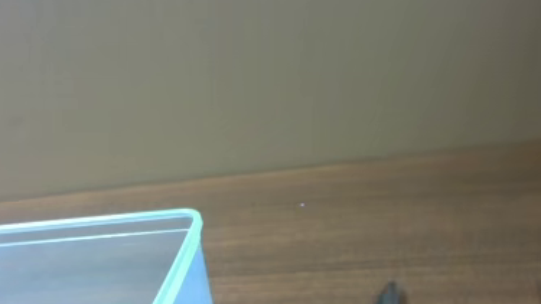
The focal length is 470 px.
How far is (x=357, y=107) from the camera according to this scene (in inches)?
23.21

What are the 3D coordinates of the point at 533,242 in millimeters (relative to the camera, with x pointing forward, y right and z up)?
(393, 229, -79)

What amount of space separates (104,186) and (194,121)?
17.7 centimetres

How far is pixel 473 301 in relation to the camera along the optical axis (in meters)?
0.342

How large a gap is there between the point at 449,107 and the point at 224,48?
286 mm

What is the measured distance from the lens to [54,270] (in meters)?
0.380

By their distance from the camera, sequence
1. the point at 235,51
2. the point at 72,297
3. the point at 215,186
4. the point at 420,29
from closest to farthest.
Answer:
the point at 72,297 → the point at 420,29 → the point at 235,51 → the point at 215,186

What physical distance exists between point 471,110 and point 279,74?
24.2 cm

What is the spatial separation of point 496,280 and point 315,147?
1.009 feet

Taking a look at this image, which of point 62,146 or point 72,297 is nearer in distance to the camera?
point 72,297

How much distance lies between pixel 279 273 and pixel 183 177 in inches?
11.19

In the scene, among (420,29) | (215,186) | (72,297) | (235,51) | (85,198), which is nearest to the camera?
(72,297)

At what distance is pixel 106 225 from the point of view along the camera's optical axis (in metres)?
0.359

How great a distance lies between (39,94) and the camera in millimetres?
642

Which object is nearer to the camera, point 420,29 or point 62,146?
point 420,29

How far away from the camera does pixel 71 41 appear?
0.606 m

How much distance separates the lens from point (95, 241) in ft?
1.195

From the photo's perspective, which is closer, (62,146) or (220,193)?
(220,193)

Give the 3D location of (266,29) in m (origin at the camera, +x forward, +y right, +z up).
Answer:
(0.568, -0.004, 0.145)

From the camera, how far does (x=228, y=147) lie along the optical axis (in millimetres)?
637

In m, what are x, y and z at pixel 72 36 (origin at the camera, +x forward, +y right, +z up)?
(0.604, -0.246, 0.143)

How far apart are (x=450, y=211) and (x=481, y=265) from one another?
9.4 centimetres

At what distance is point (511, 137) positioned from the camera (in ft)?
1.899
